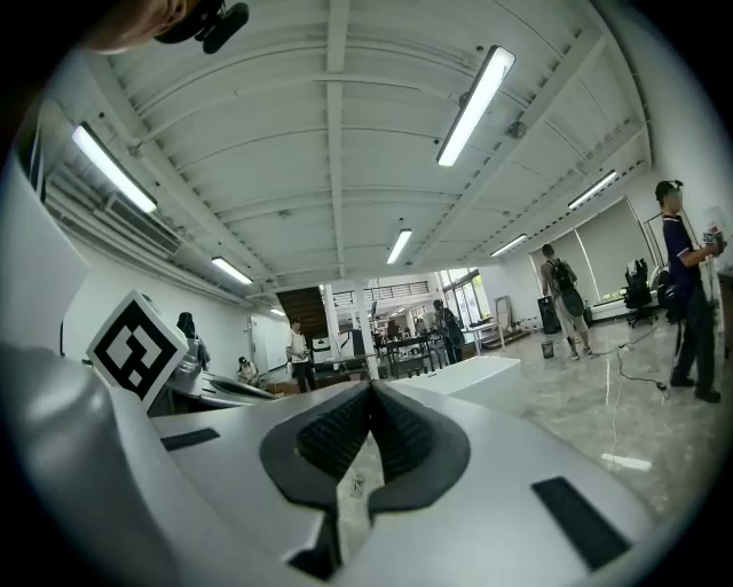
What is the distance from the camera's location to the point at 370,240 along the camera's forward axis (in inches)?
123.58

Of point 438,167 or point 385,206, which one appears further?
point 385,206

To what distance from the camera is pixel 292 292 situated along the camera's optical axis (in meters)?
4.636

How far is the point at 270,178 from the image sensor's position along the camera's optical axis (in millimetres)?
1544

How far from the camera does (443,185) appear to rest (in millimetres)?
2028

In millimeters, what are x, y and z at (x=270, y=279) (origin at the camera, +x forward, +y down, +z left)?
(3675, -407, 2312)

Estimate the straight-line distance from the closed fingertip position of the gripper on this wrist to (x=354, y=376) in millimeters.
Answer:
4294

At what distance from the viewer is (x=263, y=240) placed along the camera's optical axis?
2.535 m

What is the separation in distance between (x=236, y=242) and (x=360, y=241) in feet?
6.994

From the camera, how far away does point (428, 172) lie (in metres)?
1.815

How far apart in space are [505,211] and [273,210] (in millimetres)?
3940

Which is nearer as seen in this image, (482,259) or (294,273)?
(294,273)

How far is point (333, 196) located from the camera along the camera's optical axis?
5.943ft

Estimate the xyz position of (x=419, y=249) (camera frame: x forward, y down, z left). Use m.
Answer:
(3.738, -1.067, -1.106)

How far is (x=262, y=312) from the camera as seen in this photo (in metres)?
5.151

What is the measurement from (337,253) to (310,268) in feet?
2.488

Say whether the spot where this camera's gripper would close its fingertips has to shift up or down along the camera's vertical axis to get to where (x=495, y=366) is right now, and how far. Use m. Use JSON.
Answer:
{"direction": "down", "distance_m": 0.630}

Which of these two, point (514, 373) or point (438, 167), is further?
point (438, 167)

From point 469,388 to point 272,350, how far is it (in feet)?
18.813

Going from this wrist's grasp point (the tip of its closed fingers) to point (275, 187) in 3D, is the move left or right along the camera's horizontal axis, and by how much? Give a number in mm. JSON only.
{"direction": "left", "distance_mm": 1106}

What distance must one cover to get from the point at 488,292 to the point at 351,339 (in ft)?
14.782

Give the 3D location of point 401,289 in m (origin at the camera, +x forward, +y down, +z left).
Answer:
(4.951, -0.209, -0.893)

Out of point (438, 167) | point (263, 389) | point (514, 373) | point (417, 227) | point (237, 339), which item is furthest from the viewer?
point (237, 339)

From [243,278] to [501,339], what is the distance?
19.266 ft

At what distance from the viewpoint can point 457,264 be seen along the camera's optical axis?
449.5 centimetres

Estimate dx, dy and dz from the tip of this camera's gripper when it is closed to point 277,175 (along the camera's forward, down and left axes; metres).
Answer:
(1.437, -1.384, 1.016)

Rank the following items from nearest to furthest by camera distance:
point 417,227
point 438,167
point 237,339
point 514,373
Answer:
point 514,373
point 438,167
point 417,227
point 237,339
